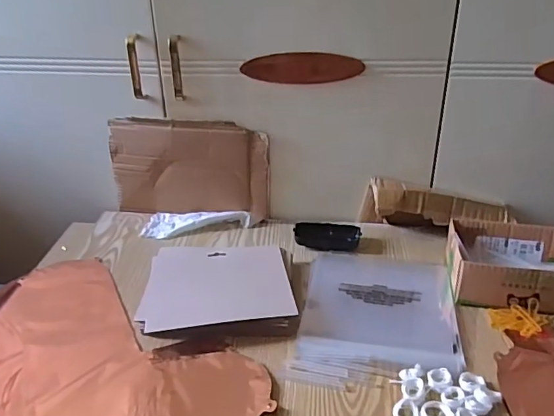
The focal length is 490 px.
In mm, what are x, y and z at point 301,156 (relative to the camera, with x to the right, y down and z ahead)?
(44, -92, 879)

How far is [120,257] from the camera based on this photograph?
81.0cm

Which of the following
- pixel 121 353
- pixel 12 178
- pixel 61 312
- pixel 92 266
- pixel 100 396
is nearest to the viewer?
pixel 100 396

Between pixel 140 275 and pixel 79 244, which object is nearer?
pixel 140 275

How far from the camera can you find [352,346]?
0.62 metres

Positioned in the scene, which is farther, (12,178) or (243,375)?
(12,178)

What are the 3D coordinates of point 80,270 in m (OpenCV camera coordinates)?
(-0.309, 0.099, 0.776)

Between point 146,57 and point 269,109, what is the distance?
0.713ft

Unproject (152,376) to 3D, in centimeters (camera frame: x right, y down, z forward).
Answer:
(-14.7, 20.0, 58.4)

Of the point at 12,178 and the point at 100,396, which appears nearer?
the point at 100,396

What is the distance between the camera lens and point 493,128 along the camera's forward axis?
2.673 feet

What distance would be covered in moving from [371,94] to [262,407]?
0.52 meters

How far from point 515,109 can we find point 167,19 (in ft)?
1.90

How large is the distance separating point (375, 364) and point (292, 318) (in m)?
0.12

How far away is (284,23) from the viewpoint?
0.77 m

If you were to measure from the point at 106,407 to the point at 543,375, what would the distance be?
1.644ft

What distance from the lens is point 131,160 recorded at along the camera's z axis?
0.88m

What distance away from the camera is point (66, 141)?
3.832 ft

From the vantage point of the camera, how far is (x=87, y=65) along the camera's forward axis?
1.19m

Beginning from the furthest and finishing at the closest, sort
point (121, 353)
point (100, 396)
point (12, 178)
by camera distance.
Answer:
1. point (12, 178)
2. point (121, 353)
3. point (100, 396)

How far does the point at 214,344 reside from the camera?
627 mm

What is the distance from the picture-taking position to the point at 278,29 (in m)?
0.78

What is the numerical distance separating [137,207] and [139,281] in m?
0.22
